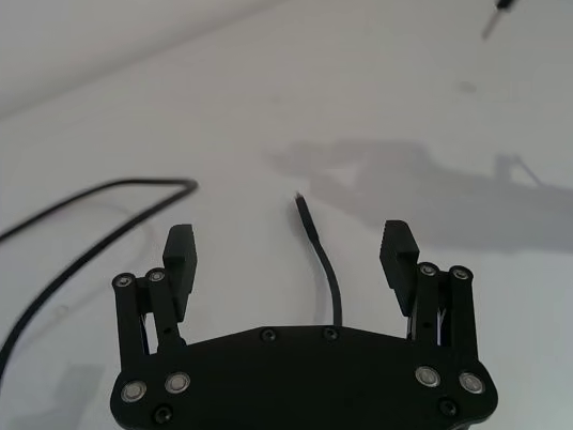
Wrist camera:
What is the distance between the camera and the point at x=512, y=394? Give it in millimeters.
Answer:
It's roughly 213 mm from the lens.
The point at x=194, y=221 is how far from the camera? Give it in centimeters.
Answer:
About 29.9 cm.
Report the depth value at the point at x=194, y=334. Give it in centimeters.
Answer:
That's 23.8 cm.
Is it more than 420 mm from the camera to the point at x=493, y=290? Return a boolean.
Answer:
false
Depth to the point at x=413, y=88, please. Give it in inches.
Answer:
Its depth is about 16.8 in.
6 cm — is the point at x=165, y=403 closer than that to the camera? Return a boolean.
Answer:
false
